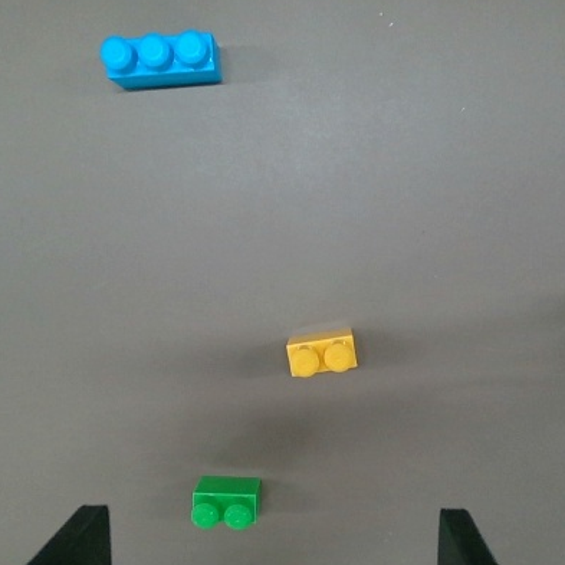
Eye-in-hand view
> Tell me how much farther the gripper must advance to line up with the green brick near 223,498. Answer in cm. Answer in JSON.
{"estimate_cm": 36.5}
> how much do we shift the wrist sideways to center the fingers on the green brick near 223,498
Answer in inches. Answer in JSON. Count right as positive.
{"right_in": -3.0}
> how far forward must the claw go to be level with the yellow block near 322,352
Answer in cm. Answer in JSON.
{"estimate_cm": 35.1}
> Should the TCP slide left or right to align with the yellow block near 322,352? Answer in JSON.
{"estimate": "right"}
